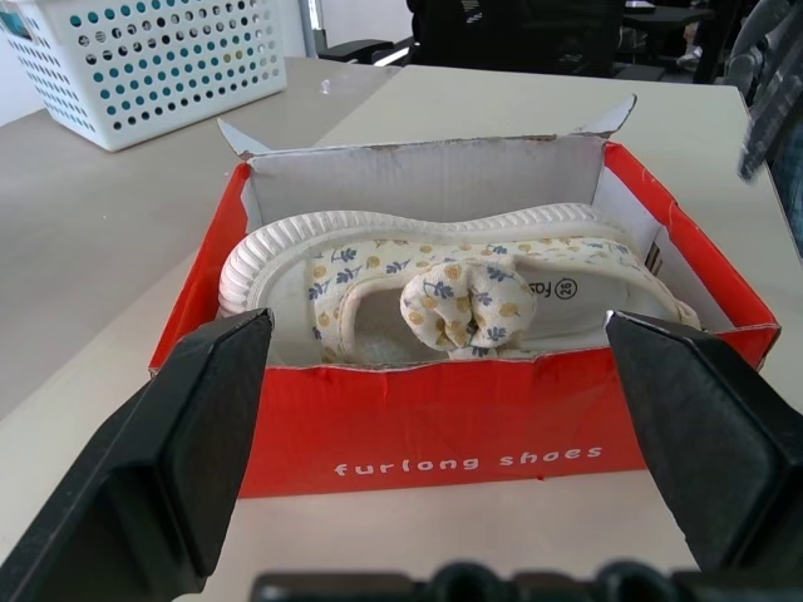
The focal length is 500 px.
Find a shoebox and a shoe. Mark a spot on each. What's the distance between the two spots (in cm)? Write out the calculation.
Shoebox: pixel (447, 423), depth ≈ 16.4 cm
Shoe: pixel (366, 289), depth ≈ 17.4 cm
Gap across the image ≈ 5.3 cm
Depth gap = 17.4 − 16.4 = 1.0 cm
Total distance = √(gap across the image² + depth gap²) = √(5.3² + 1.0²) = 5.4 cm
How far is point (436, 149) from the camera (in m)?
0.263
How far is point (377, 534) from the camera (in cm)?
17.7
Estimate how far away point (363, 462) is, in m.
0.179
